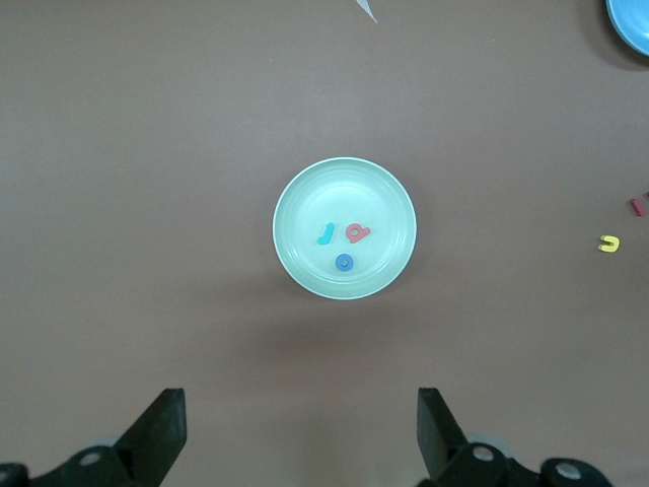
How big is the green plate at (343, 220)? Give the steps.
Physical size ~ 19.7 cm
Opposite edges: (273, 228), (416, 228)
Apparent size = 416 - 273 = 143 px
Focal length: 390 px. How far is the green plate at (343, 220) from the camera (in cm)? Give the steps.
Distance = focal length * physical size / apparent size = 390 * 19.7 / 143 = 53.7 cm
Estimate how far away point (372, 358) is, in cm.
59.9
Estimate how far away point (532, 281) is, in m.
0.584
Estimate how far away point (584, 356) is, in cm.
60.5
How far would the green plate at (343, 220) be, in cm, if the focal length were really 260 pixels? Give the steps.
Distance = focal length * physical size / apparent size = 260 * 19.7 / 143 = 35.8 cm
